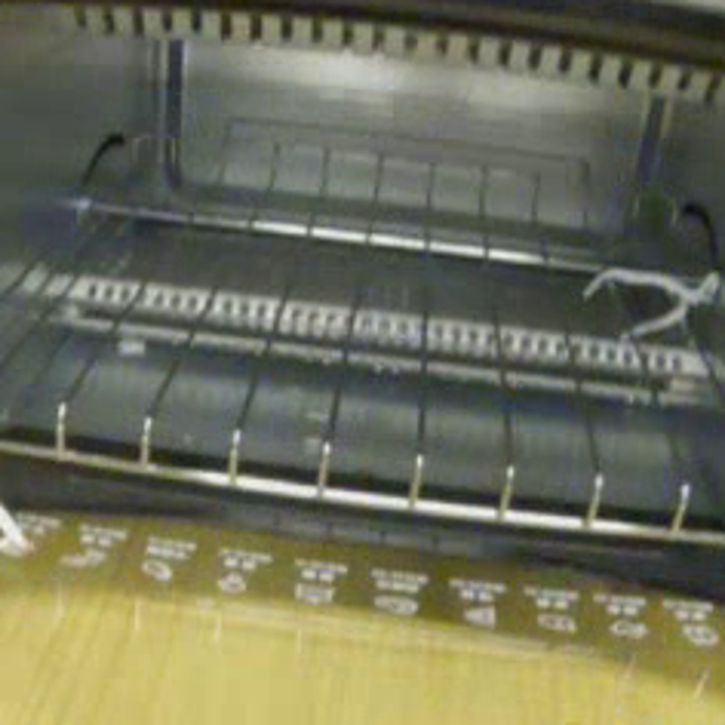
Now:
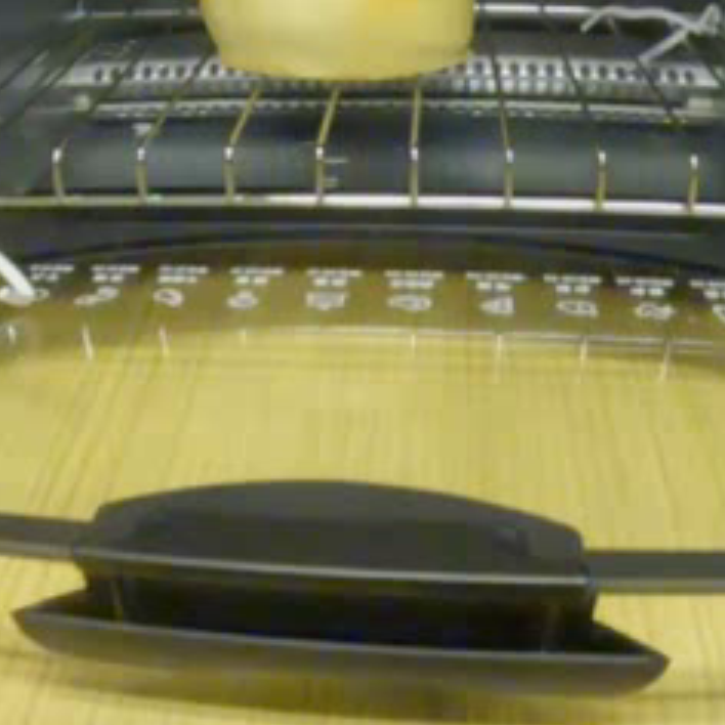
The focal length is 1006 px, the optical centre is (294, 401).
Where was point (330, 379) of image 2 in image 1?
[300, 669]
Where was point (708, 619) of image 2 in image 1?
out of view
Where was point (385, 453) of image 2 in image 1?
out of view
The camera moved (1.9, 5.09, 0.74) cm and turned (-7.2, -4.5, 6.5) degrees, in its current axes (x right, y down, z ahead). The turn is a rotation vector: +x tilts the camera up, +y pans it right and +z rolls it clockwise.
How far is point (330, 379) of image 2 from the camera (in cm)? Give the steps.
Match in image 1: (300, 669)
Lens distortion: too large to triangulate
Depth by eye ≈ 25.7 cm
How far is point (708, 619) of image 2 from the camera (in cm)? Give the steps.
Match in image 1: out of view, so can't triangulate
Depth by eye ≈ 18.4 cm
